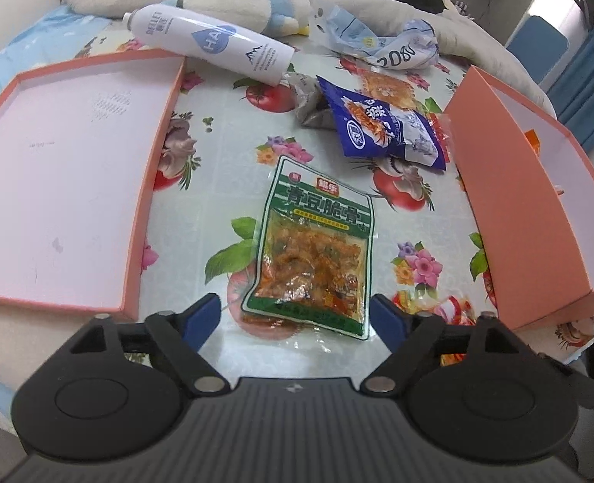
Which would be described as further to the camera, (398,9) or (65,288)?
(398,9)

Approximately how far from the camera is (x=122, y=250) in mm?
198

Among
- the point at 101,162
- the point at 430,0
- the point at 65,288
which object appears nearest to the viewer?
the point at 65,288

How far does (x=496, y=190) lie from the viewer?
26.4 centimetres

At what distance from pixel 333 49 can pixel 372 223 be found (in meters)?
0.330

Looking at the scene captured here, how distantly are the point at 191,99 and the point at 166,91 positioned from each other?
0.125 ft

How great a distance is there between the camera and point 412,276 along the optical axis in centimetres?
24.5

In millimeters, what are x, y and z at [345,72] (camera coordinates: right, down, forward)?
(74, -257, 385)

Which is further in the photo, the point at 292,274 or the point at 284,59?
the point at 284,59

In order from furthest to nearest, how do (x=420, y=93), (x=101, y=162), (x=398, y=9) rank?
(x=398, y=9), (x=420, y=93), (x=101, y=162)

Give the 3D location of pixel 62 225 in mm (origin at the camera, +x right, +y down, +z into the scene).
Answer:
(-205, -12, 192)

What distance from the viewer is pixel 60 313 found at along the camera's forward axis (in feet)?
0.498

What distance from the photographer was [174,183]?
0.785 ft

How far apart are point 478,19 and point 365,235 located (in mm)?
2188

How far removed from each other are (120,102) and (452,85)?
1.974ft

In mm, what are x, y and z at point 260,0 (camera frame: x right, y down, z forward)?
(-52, -335, 297)

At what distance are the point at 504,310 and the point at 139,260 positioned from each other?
1.106 ft

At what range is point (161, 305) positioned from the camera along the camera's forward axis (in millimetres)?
189

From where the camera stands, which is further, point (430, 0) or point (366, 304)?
point (430, 0)

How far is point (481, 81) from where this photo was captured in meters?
0.277

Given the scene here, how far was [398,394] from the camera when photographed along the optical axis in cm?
5.8

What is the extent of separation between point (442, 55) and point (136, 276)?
804 millimetres

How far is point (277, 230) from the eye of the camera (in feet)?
0.718
